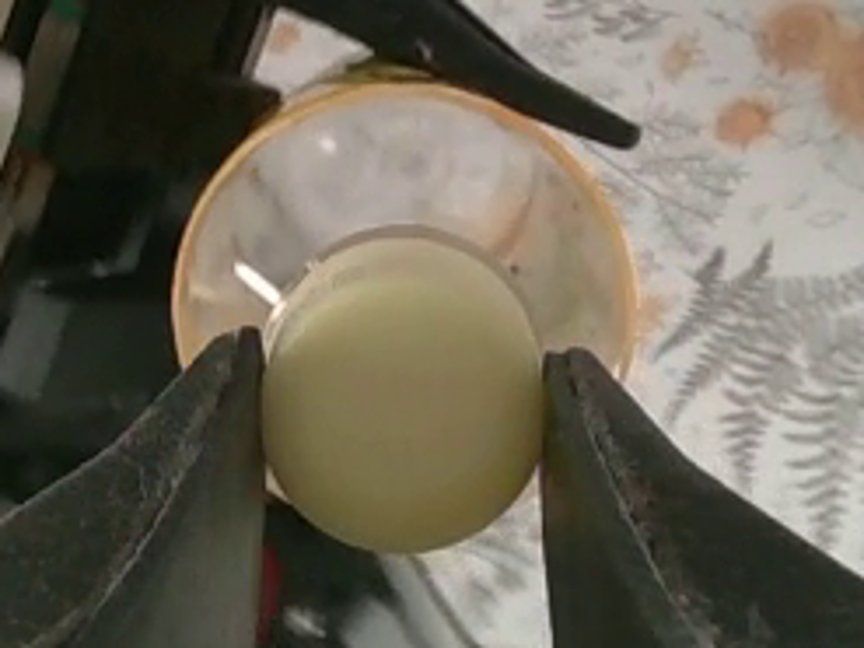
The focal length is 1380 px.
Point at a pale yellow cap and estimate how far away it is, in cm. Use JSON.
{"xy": [404, 352], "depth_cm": 13.9}
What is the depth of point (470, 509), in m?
0.14
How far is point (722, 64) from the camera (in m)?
0.54
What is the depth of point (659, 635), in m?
0.08
